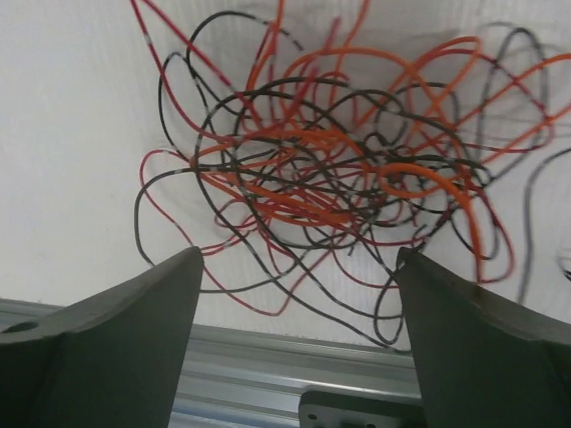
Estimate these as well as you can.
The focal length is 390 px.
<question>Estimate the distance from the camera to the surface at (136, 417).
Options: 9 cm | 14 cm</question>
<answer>9 cm</answer>
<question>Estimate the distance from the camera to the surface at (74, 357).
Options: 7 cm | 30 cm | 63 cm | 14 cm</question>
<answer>7 cm</answer>
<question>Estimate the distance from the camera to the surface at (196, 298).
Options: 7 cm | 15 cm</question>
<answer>15 cm</answer>
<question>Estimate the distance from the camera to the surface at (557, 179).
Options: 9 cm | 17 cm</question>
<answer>17 cm</answer>
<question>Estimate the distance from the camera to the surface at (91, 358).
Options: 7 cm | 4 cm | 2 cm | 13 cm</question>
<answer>7 cm</answer>
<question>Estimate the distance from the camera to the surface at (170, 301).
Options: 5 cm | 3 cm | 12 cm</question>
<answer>12 cm</answer>
